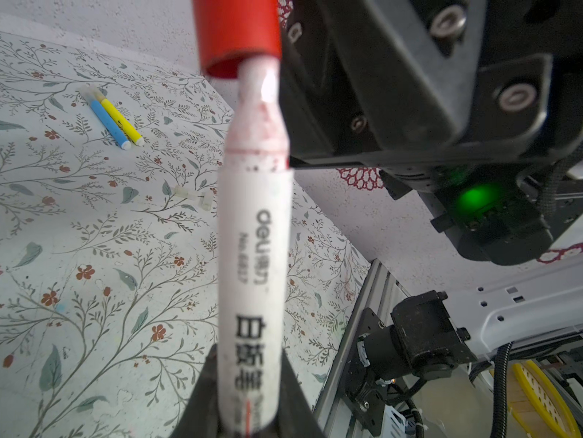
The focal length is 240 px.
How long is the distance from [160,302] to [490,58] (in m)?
0.301

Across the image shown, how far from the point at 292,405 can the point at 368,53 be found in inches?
3.16

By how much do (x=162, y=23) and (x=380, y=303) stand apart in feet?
2.645

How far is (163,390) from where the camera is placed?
0.709ft

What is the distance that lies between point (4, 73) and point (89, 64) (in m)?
0.158

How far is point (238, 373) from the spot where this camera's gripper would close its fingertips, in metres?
0.045

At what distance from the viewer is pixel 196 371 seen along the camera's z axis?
0.807 feet

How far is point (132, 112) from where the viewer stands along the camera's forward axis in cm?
41.1

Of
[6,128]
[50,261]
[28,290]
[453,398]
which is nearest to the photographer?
[28,290]

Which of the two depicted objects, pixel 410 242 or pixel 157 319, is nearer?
pixel 157 319

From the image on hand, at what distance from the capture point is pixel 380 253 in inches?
27.79

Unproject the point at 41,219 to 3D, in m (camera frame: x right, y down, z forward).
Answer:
(-0.266, 0.001, 0.219)

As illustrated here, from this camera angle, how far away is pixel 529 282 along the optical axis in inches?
12.60

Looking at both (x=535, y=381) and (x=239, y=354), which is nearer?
(x=239, y=354)

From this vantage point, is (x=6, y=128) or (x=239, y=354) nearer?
(x=239, y=354)

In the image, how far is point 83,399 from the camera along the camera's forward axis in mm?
174

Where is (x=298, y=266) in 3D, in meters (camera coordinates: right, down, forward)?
(0.009, 0.083, 0.468)

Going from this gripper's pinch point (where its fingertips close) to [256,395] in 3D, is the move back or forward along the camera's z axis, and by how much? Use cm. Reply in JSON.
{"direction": "back", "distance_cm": 3.9}

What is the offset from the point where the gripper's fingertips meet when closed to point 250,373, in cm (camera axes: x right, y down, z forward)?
(0.9, -1.9, -4.1)

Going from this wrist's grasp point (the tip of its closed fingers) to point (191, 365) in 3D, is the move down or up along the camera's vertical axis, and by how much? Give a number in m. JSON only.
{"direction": "down", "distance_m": 0.095}

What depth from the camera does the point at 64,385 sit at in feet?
0.558

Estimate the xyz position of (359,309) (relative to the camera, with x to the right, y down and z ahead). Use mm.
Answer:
(125, 165, 508)

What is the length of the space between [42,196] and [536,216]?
1.395 ft

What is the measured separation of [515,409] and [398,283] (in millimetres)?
321

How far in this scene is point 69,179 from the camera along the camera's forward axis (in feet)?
0.868

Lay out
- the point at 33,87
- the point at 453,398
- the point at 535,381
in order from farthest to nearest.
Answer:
the point at 535,381 → the point at 453,398 → the point at 33,87

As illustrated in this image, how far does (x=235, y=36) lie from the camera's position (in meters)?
0.041
